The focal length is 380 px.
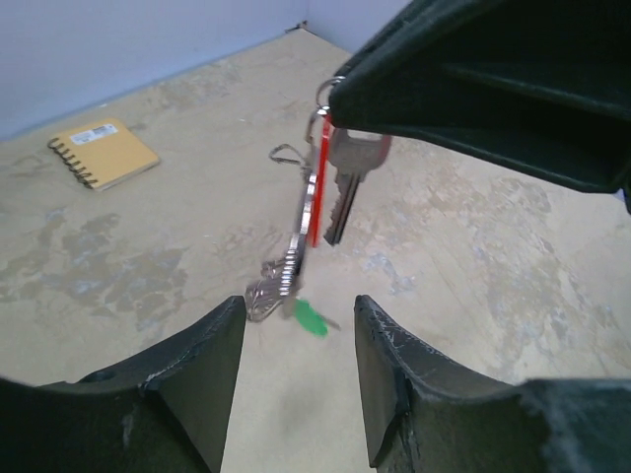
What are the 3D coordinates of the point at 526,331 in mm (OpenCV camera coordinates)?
(210, 93, 388)

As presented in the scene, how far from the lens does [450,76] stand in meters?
0.096

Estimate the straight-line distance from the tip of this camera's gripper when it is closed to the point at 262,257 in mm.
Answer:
256

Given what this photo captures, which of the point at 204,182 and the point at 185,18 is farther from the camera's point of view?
the point at 185,18

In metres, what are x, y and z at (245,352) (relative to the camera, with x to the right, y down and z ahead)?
(-0.065, 0.098, 0.335)

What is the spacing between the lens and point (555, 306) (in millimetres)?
411

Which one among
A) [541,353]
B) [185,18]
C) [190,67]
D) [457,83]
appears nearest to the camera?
[457,83]

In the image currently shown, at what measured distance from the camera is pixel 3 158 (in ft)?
1.423

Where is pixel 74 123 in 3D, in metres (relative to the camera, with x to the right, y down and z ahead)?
(-0.314, -0.148, 0.484)

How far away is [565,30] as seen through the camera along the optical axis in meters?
0.081

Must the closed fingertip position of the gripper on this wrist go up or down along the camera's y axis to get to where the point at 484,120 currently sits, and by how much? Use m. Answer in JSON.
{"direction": "up", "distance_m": 0.058}

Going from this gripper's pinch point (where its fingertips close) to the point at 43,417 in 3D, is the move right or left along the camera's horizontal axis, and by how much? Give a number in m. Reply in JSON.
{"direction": "left", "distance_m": 0.024}

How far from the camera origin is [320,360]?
0.341 meters

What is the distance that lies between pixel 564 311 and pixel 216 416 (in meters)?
0.423

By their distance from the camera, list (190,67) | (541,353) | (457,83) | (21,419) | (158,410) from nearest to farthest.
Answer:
(21,419) → (158,410) → (457,83) → (541,353) → (190,67)

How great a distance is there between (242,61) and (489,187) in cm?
44.0

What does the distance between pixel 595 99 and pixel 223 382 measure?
117 mm

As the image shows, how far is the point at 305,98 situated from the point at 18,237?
0.411 meters

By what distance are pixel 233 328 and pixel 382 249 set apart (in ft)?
1.044

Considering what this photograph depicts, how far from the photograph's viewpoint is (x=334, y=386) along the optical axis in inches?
12.89

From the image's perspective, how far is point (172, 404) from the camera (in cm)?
7.2

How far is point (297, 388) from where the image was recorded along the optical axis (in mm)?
323

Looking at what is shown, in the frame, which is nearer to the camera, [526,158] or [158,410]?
[158,410]

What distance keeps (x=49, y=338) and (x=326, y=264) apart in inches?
10.08

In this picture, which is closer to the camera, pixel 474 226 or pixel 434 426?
pixel 434 426

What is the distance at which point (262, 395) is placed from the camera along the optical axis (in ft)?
1.033

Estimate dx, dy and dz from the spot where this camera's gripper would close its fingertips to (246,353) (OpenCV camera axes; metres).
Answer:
(-0.056, 0.074, 0.187)
